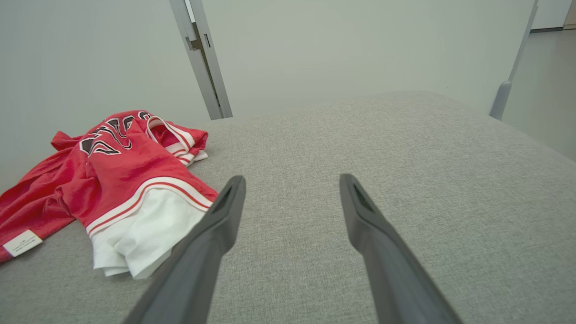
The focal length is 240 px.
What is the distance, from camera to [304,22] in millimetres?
654

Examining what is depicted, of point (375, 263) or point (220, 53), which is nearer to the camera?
point (375, 263)

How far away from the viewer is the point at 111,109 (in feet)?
2.42

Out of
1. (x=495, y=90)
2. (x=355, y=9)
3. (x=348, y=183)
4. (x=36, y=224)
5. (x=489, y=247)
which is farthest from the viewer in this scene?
(x=495, y=90)

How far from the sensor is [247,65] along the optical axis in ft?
2.32

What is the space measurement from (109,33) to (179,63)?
19.5cm

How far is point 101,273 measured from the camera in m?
0.20

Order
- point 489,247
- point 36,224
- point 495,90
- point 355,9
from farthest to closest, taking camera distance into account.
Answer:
1. point 495,90
2. point 355,9
3. point 36,224
4. point 489,247

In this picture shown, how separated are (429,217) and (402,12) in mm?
675

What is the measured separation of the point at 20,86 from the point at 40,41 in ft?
0.59

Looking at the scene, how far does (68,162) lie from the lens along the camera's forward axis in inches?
10.67

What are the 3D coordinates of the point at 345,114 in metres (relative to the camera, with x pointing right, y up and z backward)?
(0.101, 0.084, -0.416)

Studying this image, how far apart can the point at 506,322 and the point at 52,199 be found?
0.43 m

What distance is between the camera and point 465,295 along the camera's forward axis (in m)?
0.17

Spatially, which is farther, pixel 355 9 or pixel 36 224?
pixel 355 9

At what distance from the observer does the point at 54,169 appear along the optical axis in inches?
11.47

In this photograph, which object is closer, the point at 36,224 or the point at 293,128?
the point at 36,224

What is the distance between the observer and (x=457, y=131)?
1.098 ft

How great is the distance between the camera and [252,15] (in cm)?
63.4

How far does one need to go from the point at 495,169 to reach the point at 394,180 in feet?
0.39

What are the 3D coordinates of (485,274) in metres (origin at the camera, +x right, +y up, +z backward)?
(0.151, -0.086, -0.176)

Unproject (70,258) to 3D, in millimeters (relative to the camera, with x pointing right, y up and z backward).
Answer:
(-216, -97, -220)

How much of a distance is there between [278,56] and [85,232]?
0.63m
